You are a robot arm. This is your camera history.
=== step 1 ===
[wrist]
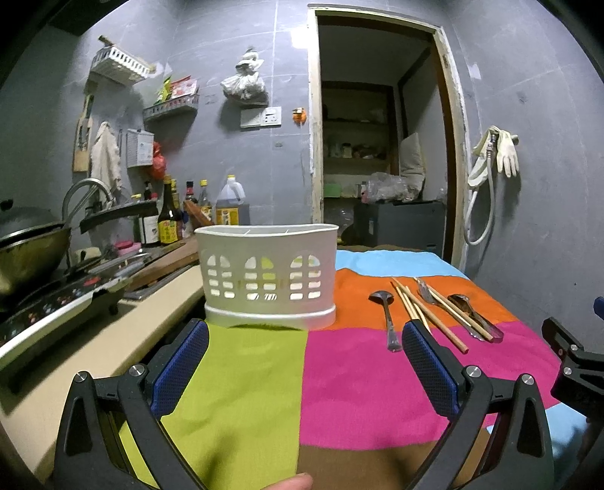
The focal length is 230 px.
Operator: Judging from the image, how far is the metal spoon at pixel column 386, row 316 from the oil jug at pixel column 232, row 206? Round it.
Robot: Taking depth into account, the metal spoon at pixel column 386, row 316 and the oil jug at pixel column 232, row 206 are 71 centimetres apart.
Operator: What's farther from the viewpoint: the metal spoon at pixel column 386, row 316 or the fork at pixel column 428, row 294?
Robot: Of the metal spoon at pixel column 386, row 316 and the fork at pixel column 428, row 294, the more remote from the camera is the fork.
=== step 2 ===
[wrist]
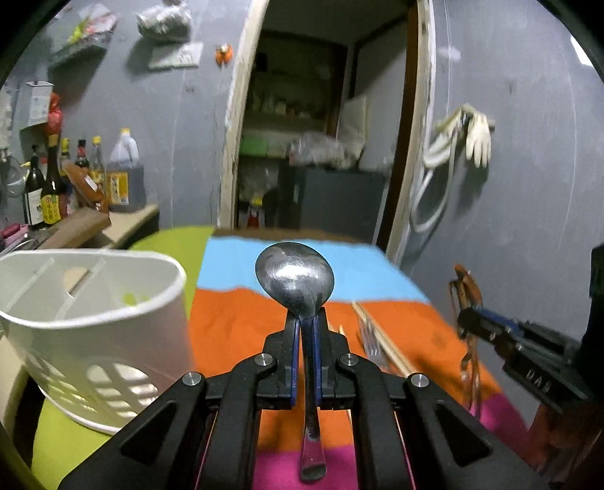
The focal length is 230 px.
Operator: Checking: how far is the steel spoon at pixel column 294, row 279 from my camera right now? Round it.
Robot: The steel spoon at pixel column 294, row 279 sits 12 centimetres from the camera.
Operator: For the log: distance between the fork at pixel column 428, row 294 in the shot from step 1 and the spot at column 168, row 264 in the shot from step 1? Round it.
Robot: The distance of the fork at pixel column 428, row 294 in the shot from step 1 from the spot at column 168, row 264 in the shot from step 1 is about 55 centimetres.
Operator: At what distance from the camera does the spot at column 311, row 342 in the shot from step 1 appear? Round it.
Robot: The camera is separated from the spot at column 311, row 342 in the shot from step 1 by 26 centimetres.
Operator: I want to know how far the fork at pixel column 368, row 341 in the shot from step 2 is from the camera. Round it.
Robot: The camera depth at the fork at pixel column 368, row 341 in the shot from step 2 is 24 centimetres.
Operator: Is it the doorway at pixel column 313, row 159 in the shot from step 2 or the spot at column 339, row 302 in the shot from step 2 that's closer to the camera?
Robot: Of the doorway at pixel column 313, row 159 in the shot from step 2 and the spot at column 339, row 302 in the shot from step 2, the lower depth value goes to the spot at column 339, row 302 in the shot from step 2.
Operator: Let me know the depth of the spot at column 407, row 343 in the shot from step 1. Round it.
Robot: The range from the camera to the spot at column 407, row 343 in the shot from step 1 is 10 centimetres.
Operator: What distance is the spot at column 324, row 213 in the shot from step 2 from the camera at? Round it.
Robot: The camera sees the spot at column 324, row 213 in the shot from step 2 at a depth of 120 centimetres.
